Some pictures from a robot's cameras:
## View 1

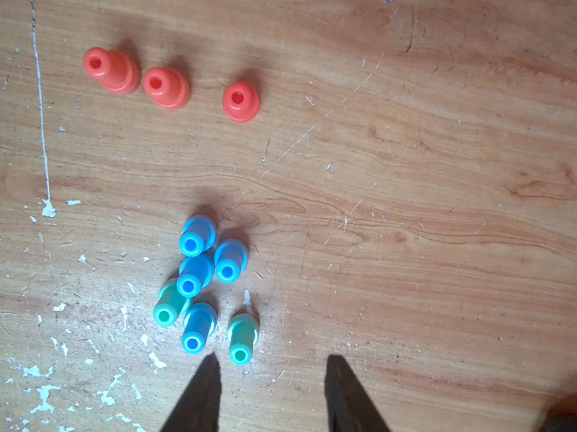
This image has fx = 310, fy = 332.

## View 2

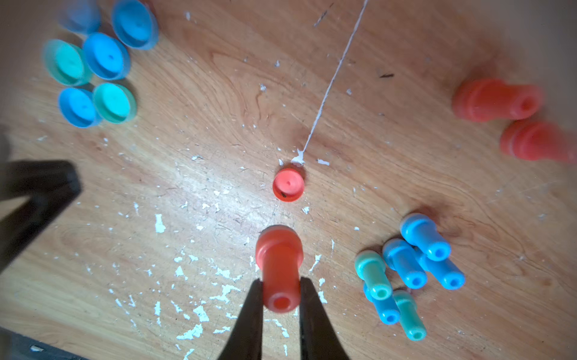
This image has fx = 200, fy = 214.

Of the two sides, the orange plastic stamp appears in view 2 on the right.
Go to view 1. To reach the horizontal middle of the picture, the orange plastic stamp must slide right.
